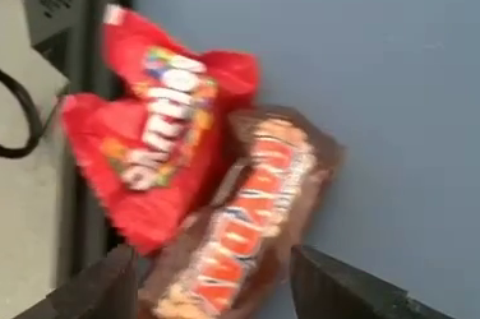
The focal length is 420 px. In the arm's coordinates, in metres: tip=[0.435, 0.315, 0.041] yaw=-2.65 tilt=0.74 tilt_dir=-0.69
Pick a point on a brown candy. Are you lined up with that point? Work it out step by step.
Brown candy: pixel (211, 281)
Where the gripper would land, going straight down: (226, 270)
Gap right in the picture ≈ -0.005 m
Gap up in the picture ≈ -0.003 m
Picture right, in the arm's axes = (cos(yaw), sin(yaw)) = (cos(-2.65), sin(-2.65)) = (-0.882, -0.472)
Picture up, in the arm's axes = (-sin(yaw), cos(yaw)) = (0.472, -0.882)
Move = gap right × picture right + gap up × picture up = -0.005 × (-0.882, -0.472) + (-0.003) × (0.472, -0.882) = (0.003, 0.005) m
Goal = tip + move = (0.435, 0.315) + (0.003, 0.005) = (0.438, 0.320) m
Length of the move = √(0.003² + 0.005²) = 0.006 m
Lined up (within 0.02 m)? 0.006 < 0.02, so yes
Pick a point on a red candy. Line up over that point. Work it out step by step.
Red candy: pixel (146, 138)
Where the gripper would land, going straight down: (226, 270)
Gap right in the picture ≈ -0.022 m
Gap up in the picture ≈ 0.041 m
Picture right, in the arm's axes = (cos(yaw), sin(yaw)) = (cos(-2.65), sin(-2.65)) = (-0.882, -0.472)
Picture up, in the arm's axes = (-sin(yaw), cos(yaw)) = (0.472, -0.882)
Move = gap right × picture right + gap up × picture up = -0.022 × (-0.882, -0.472) + 0.041 × (0.472, -0.882) = (0.039, -0.026) m
Goal = tip + move = (0.435, 0.315) + (0.039, -0.026) = (0.474, 0.289) m
Length of the move = √(0.039² + (-0.026)²) = 0.047 m
Already lined up (within 0.02 m)? 0.047 ≥ 0.02, so no
